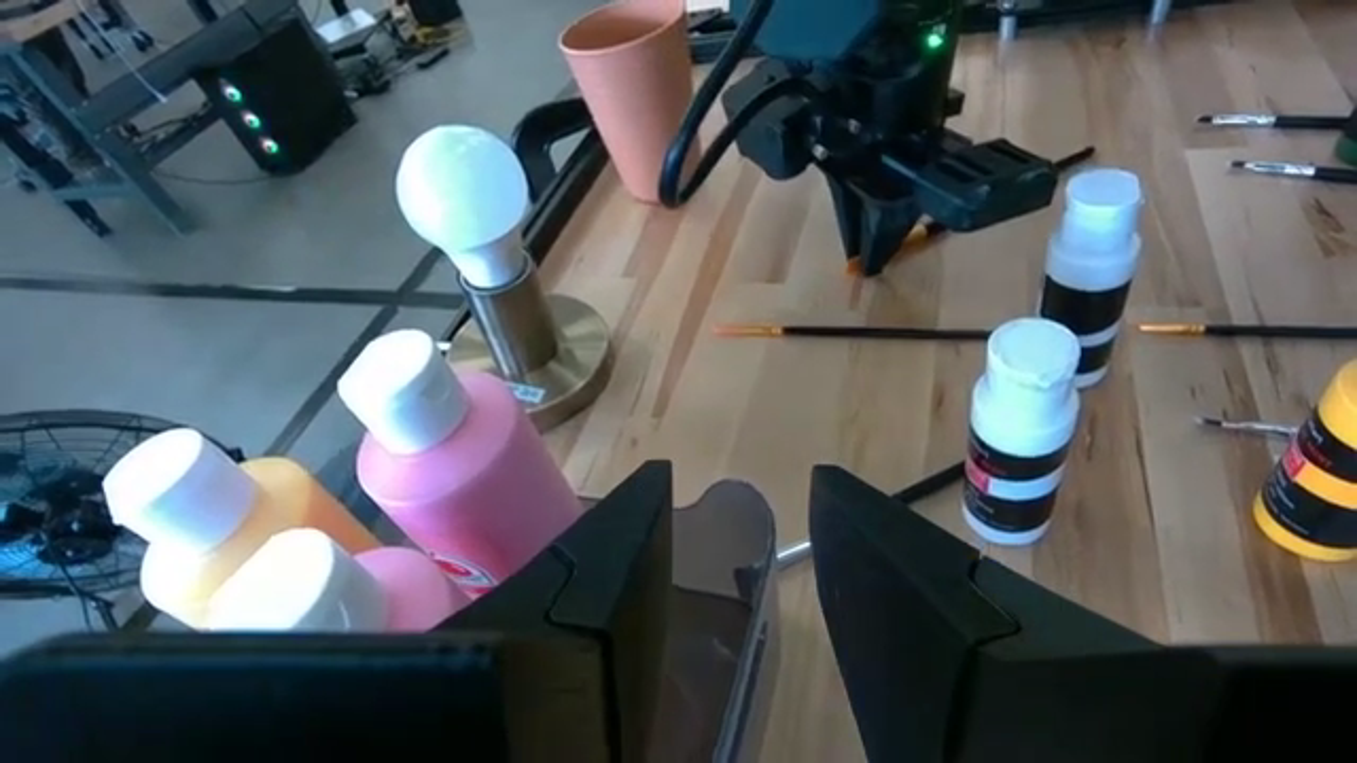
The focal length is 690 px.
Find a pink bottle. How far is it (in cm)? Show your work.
Location: (456, 454)
Endpoints: (388, 515), (511, 392)
Size in pixels = sqrt((511 - 388)^2 + (515 - 392)^2) = 174 px
Real size: about 4.7 cm
Depth = focal length * real size / size in pixels = 690 * 4.7 / 174 = 18.6 cm
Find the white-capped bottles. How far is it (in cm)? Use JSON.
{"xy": [1023, 427], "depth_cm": 22.4}
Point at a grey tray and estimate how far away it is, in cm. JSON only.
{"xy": [721, 533], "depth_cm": 23.7}
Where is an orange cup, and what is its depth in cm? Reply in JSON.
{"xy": [632, 87], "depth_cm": 44.3}
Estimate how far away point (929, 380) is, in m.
0.343
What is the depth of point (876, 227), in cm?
36.7
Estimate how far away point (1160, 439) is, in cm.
29.1
